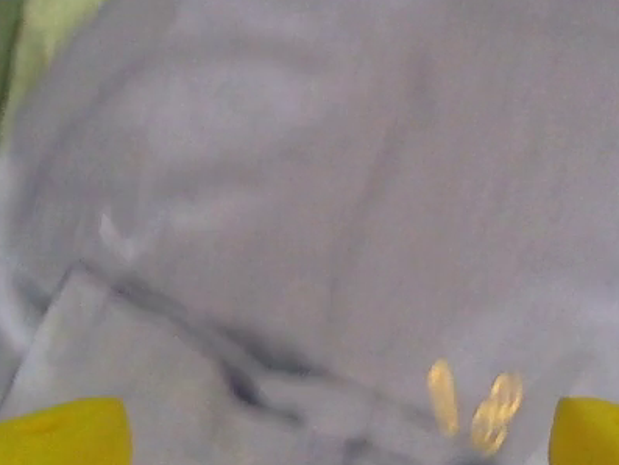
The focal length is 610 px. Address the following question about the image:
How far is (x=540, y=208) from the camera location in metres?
0.227

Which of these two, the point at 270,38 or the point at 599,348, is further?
the point at 599,348

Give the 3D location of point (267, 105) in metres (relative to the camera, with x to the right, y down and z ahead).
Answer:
(-0.015, -0.044, 0.211)

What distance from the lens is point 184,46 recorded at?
0.206m

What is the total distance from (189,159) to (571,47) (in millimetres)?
146

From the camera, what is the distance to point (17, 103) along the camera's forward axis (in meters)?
0.202

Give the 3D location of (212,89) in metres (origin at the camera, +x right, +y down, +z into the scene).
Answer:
(-0.033, -0.049, 0.209)

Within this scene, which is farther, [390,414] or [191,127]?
[390,414]

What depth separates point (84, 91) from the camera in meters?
0.204

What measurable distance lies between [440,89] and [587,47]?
0.194ft

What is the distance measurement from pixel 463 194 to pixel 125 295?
4.95 inches

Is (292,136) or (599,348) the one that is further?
(599,348)

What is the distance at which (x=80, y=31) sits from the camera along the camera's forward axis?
0.661 feet

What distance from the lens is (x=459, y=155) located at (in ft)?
0.726

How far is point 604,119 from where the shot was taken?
0.225m

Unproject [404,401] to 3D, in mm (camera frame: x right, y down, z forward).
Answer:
(36, 63, 231)

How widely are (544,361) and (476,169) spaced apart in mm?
80

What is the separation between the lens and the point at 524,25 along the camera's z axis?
21.7 cm

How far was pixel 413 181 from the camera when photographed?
0.724ft

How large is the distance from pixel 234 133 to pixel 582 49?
0.132 meters

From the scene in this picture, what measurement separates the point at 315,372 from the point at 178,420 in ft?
0.169
